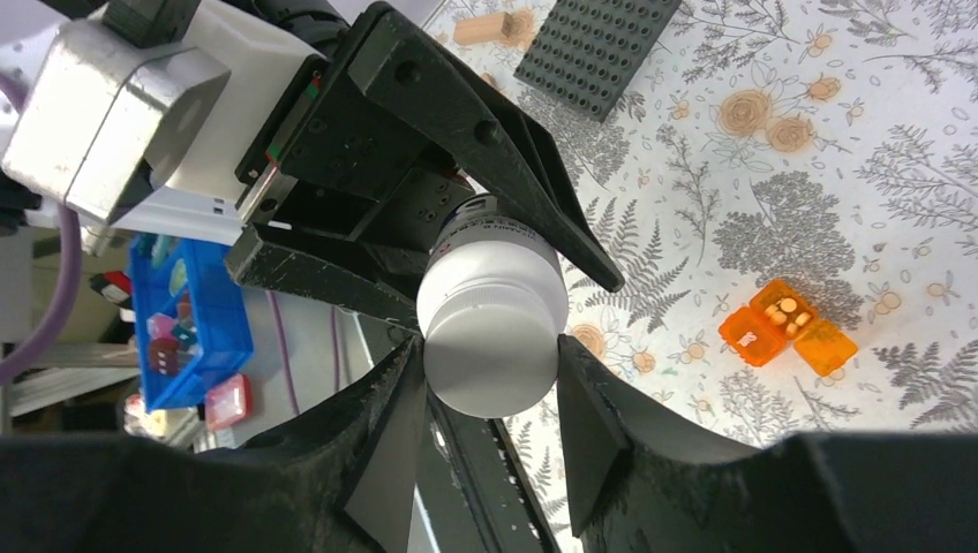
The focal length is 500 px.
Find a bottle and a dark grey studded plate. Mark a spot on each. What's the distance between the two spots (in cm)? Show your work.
Bottle: pixel (490, 293), depth ≈ 13.8 cm
Dark grey studded plate: pixel (599, 33), depth ≈ 48.7 cm
Offset across the image ≈ 26.8 cm
Depth offset = 48.7 - 13.8 = 34.9 cm
Total distance = sqrt(offset across the image^2 + depth offset^2) = sqrt(26.8^2 + 34.9^2) = 44.0 cm
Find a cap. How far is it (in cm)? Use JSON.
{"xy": [490, 345], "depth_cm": 13.8}
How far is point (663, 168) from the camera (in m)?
0.440
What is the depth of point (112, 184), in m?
0.113
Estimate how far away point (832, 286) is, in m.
0.355
